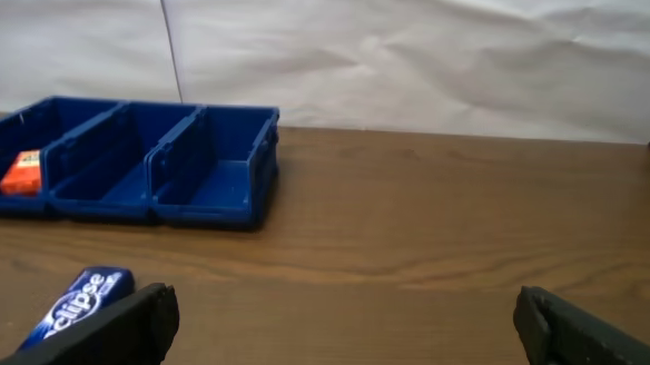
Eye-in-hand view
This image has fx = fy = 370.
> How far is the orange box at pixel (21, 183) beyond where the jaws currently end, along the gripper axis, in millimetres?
239 millimetres
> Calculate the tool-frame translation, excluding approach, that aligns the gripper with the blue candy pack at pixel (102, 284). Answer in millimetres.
194 millimetres to the left and 133 millimetres down
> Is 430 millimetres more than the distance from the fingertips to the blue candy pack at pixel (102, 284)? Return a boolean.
True
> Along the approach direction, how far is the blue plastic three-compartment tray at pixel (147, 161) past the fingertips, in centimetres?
23.1 centimetres
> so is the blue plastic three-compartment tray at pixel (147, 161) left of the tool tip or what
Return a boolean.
True
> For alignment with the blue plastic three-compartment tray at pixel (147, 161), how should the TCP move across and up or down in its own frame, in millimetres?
196 millimetres to the left and 77 millimetres down
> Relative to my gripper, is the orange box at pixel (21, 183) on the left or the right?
Left
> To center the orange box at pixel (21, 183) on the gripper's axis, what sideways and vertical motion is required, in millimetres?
336 millimetres to the left and 106 millimetres down
